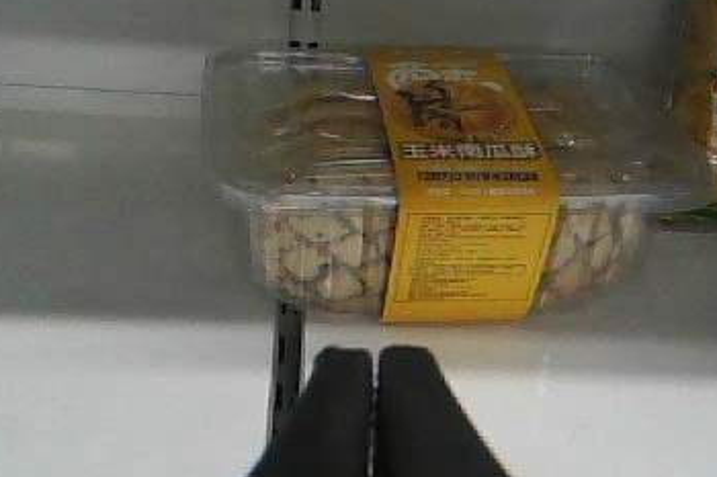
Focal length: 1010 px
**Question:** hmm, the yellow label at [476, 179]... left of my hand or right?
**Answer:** Should be right.

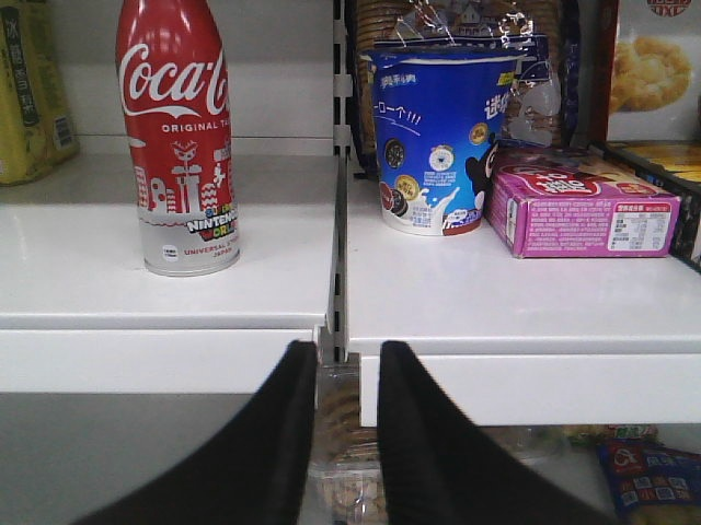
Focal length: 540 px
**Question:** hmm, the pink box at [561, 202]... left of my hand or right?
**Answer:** Should be right.

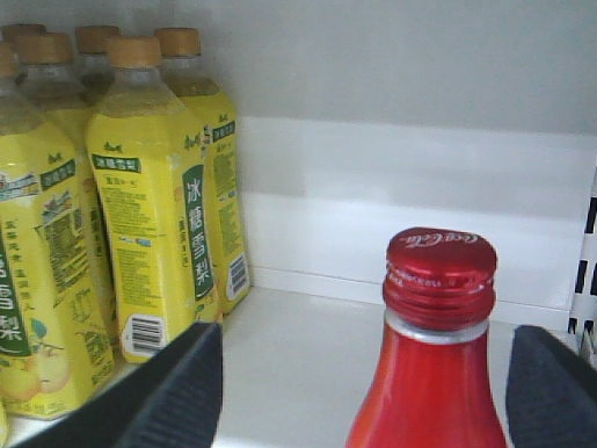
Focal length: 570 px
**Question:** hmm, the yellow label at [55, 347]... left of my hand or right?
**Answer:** Should be left.

